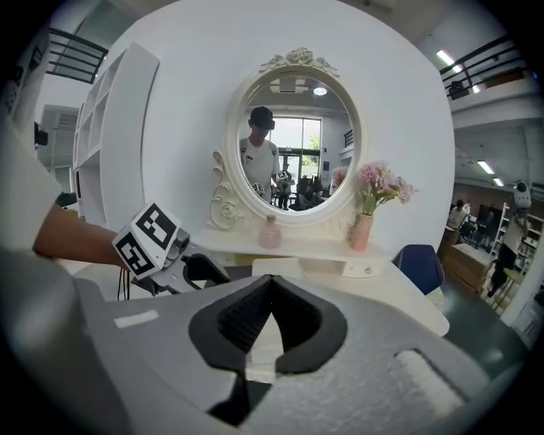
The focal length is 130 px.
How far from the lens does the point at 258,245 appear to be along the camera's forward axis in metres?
0.429

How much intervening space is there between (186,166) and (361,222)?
0.722m

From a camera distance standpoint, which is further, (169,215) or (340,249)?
(340,249)

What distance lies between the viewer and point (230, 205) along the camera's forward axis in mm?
477

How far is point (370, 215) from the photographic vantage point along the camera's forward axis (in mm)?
363

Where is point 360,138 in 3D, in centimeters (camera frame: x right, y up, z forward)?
(31.4, 26.6, 35.8)

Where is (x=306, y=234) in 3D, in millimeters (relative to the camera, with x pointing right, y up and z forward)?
(137, -82, 485)

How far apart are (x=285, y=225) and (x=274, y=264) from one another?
0.544 feet

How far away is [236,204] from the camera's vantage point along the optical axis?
1.574 feet

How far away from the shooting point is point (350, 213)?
1.430 ft

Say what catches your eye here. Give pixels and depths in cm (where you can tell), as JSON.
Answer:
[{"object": "oval mirror", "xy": [293, 136]}, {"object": "pink bottle", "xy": [269, 231], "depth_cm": 41.6}]

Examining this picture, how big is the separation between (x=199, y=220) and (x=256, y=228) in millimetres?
278

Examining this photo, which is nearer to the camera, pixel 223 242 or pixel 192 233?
pixel 223 242

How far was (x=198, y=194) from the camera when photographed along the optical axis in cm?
51.1

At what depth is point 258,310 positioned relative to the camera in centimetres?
7.5

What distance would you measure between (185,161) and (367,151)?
28.39 inches

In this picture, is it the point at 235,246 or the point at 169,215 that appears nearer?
the point at 169,215

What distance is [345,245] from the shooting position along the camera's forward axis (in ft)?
1.416
